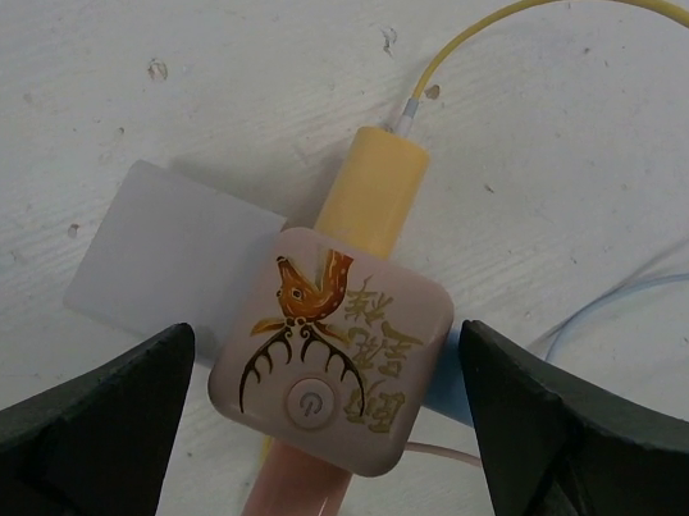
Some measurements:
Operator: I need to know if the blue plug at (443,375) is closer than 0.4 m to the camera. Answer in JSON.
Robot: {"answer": true}
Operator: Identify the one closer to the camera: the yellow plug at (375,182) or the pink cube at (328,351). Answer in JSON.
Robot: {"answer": "pink cube"}
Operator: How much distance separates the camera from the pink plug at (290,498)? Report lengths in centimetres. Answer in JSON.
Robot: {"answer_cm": 14.5}
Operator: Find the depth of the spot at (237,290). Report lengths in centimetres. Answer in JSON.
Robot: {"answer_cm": 15.9}
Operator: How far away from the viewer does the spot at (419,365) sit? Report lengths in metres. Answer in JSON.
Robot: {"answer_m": 0.137}
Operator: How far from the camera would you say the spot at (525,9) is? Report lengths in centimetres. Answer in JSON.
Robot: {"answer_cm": 20.2}
